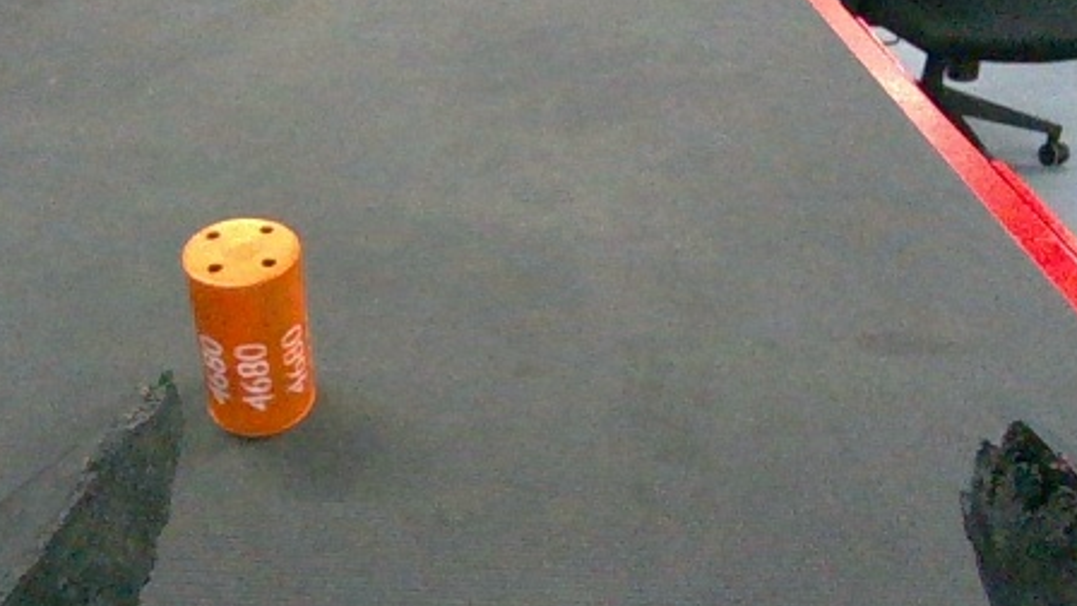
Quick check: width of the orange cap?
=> about 0.043 meters
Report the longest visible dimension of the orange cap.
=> about 0.090 meters
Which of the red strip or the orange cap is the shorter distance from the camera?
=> the orange cap
